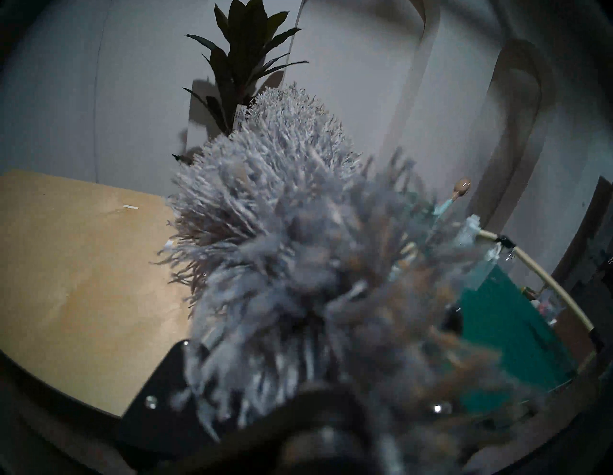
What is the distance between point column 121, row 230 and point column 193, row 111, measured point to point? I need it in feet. Roughly 3 ft.
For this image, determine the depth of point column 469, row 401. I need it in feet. About 1 ft from the camera.
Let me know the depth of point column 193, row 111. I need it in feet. 4 ft.
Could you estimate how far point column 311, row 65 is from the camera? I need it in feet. Roughly 4 ft from the viewpoint.
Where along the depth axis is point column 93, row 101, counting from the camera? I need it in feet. It's about 4 ft away.
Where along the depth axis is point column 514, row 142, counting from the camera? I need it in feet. The depth is 5 ft.
